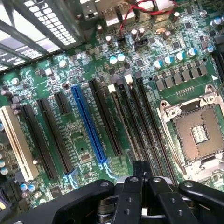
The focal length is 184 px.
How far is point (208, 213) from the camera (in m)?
0.09
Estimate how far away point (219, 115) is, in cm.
21.4
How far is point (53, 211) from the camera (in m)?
0.08
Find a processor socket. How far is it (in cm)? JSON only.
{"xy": [202, 135], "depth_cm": 21.5}
